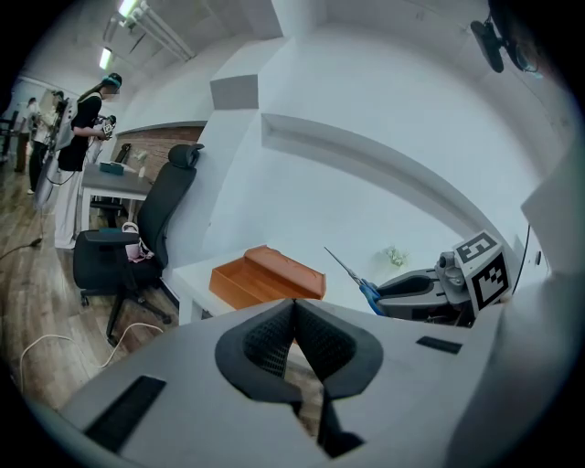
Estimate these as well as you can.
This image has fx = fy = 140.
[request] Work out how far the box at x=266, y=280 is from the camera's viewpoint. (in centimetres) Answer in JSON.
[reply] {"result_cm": 38.5}
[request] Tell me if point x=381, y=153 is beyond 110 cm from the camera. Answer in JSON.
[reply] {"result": false}
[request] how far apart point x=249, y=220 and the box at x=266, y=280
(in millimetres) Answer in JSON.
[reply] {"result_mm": 601}
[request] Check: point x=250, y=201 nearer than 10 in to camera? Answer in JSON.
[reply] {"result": false}
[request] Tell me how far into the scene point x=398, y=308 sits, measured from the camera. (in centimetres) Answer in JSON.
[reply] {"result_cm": 14.8}
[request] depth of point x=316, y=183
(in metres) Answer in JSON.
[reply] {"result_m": 0.802}
